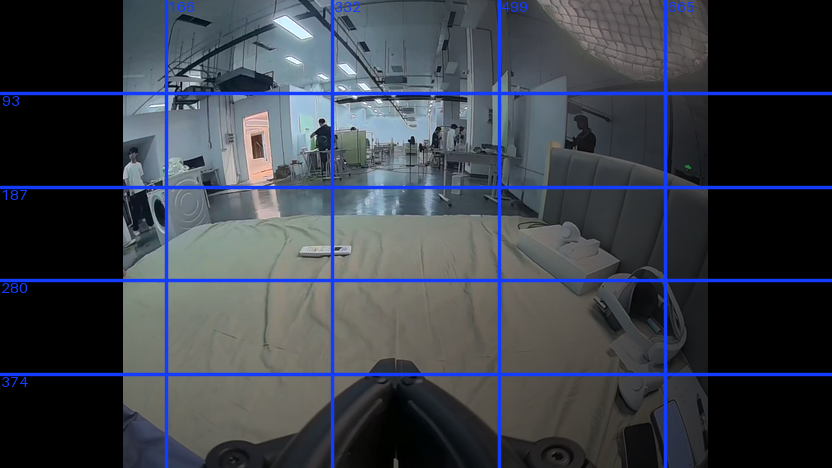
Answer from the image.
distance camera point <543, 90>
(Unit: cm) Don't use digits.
two hundred forty-seven centimetres

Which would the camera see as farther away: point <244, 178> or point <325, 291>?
point <244, 178>

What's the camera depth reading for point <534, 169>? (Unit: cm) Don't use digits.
three hundred seven centimetres

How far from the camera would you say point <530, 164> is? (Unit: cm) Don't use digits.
three hundred twenty centimetres

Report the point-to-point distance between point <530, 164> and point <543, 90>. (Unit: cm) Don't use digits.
one hundred fourteen centimetres

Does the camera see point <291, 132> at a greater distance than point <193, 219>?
yep

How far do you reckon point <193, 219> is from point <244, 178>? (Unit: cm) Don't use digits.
five hundred thirty-four centimetres

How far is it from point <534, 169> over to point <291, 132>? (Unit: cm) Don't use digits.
six hundred thirty-three centimetres

